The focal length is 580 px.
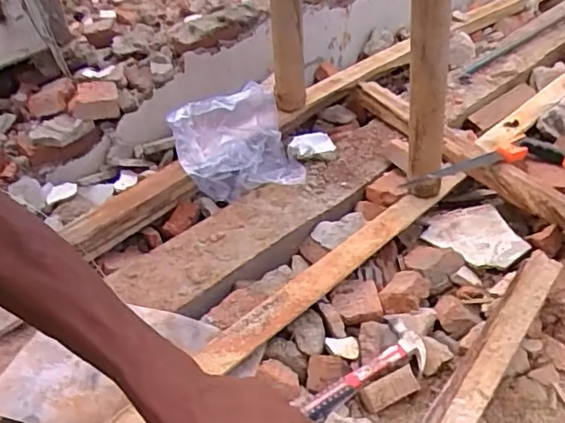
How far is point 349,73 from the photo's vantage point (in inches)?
61.95

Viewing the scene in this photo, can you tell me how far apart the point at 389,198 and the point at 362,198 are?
0.185 feet

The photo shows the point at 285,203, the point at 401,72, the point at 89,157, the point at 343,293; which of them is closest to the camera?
the point at 343,293

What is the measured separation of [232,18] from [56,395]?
1.110 metres

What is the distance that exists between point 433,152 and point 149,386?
0.891m

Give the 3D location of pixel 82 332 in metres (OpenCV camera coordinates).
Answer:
(-0.123, 0.074, 0.355)

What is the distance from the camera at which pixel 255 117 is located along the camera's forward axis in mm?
1315

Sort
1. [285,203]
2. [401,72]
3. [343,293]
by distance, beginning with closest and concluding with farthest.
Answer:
[343,293] < [285,203] < [401,72]

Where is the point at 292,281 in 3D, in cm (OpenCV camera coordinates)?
(1.8, 12.4, 102.2)

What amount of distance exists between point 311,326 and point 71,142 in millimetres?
732

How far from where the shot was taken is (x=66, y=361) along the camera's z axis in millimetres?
893

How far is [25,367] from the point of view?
0.880 meters

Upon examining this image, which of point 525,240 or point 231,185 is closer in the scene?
point 525,240

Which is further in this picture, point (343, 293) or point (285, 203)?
point (285, 203)

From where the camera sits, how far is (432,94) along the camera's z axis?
1.057 m

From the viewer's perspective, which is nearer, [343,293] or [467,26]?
[343,293]

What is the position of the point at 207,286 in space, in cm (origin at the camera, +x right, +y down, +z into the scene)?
(-13.6, 13.6, 103.7)

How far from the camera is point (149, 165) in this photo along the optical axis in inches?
54.63

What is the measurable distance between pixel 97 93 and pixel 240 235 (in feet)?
1.876

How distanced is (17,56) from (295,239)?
0.972m

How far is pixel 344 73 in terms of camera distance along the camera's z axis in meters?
1.578

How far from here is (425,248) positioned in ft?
3.689

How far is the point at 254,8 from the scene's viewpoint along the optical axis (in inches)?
62.99
